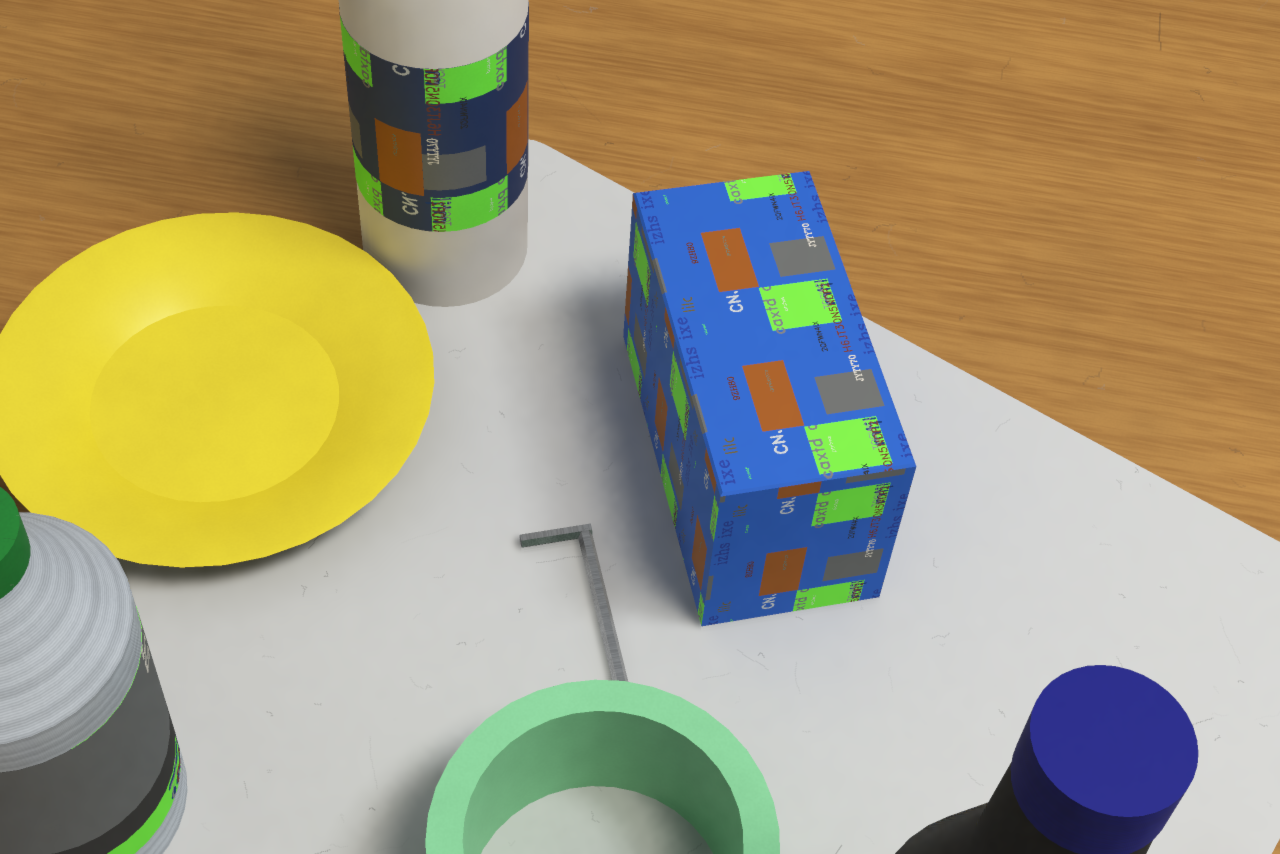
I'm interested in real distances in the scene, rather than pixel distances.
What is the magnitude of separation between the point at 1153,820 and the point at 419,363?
370mm

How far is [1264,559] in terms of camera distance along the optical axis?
64.9cm

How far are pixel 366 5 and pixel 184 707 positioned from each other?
22.1 cm

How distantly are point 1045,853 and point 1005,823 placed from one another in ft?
0.04

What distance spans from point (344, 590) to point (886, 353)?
21.0 centimetres

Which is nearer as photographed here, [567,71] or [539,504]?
[539,504]

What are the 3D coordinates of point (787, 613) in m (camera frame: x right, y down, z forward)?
(0.047, 0.060, 0.628)

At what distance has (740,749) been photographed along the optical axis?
545 millimetres

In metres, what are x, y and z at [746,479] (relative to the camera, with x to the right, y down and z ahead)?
(0.031, 0.015, 0.566)

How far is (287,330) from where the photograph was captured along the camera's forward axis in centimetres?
68.1

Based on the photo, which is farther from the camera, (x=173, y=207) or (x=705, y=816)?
(x=173, y=207)

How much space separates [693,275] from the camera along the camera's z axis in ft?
2.00

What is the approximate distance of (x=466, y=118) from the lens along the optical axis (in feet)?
2.05

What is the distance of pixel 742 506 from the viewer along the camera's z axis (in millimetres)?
570

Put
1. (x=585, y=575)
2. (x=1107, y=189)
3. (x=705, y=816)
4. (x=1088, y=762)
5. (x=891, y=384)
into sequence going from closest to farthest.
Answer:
(x=1088, y=762) → (x=705, y=816) → (x=585, y=575) → (x=891, y=384) → (x=1107, y=189)

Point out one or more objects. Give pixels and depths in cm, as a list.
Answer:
- hex key (594, 584): 62.6 cm
- box (762, 398): 58.4 cm

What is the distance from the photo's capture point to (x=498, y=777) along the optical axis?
21.75 inches

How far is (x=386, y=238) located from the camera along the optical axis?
0.68 meters
